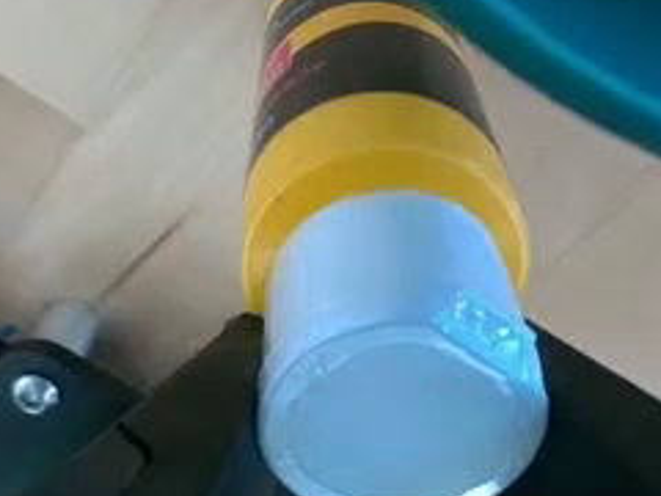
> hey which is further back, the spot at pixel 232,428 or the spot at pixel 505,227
spot at pixel 505,227
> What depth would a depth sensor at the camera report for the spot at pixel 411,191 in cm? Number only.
9.3
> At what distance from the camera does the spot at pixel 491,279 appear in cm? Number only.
8.7
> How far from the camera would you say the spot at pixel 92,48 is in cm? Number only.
16.9
